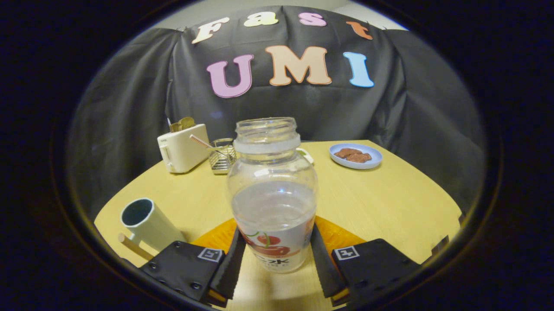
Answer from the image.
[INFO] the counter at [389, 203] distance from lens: 23.0cm.
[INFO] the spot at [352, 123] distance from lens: 71.1cm.
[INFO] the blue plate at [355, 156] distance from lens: 43.0cm.
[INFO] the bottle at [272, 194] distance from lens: 8.4cm.
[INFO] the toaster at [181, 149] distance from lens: 41.3cm.
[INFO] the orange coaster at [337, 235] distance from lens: 9.7cm.
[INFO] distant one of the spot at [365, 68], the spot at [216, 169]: The spot at [365, 68].
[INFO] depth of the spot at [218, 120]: 78.5cm.
